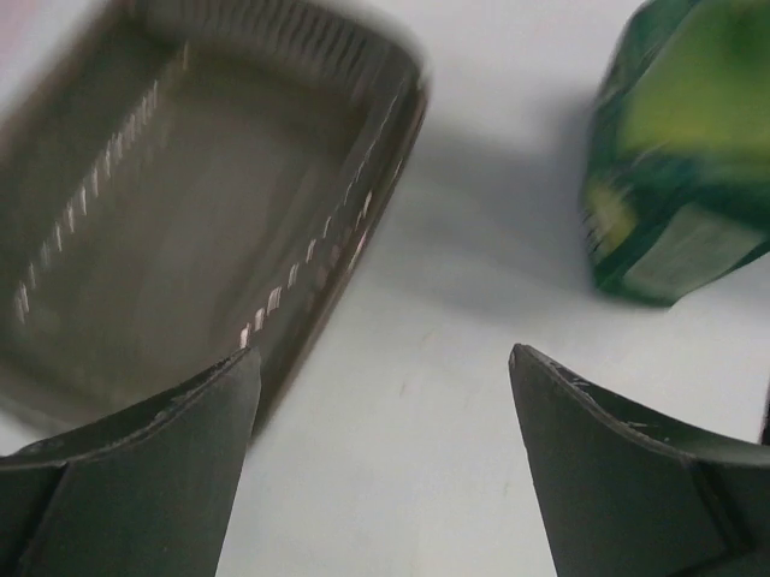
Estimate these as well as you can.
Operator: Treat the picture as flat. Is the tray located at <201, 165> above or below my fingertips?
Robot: above
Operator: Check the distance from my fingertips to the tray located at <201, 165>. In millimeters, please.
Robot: 321
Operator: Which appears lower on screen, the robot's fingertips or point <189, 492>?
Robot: point <189, 492>
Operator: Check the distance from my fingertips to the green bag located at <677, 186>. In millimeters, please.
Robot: 183
